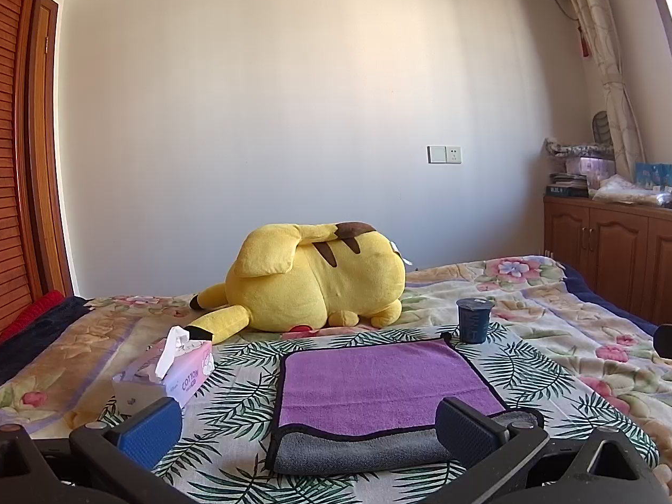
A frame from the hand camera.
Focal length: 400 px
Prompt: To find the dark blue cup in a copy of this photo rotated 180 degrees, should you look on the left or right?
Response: left

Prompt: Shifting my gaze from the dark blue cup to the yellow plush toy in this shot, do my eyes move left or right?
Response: left

